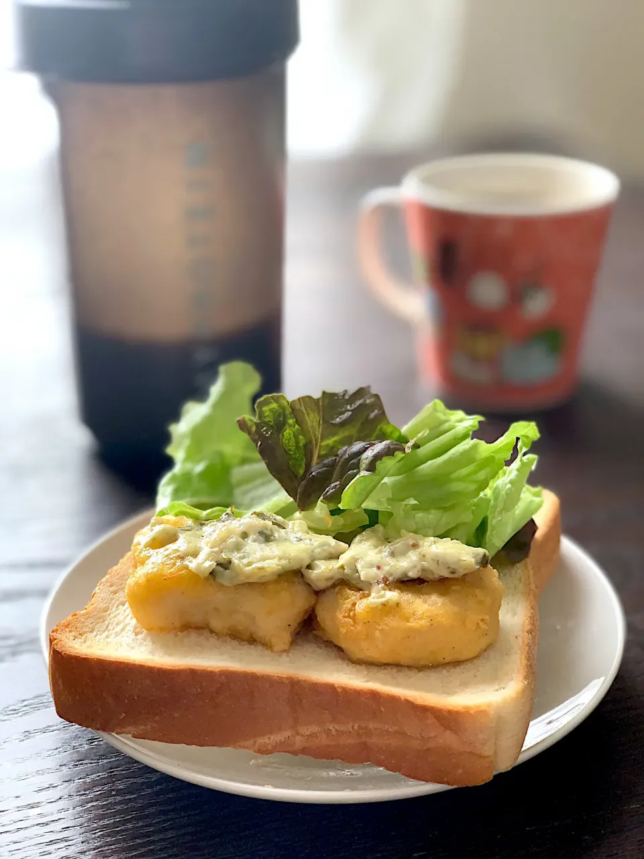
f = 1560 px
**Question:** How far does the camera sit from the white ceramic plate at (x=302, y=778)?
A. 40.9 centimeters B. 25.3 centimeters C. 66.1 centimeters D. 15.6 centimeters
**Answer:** A.

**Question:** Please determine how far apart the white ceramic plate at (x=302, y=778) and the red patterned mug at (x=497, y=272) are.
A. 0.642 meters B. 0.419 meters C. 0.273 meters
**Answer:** C.

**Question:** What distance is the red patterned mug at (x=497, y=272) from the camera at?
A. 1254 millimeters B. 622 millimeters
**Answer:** B.

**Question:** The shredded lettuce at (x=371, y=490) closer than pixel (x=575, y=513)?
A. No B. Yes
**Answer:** B.

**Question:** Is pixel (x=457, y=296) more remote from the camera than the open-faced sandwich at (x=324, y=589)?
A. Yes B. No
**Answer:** A.

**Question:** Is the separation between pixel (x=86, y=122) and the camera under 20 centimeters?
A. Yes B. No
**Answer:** B.

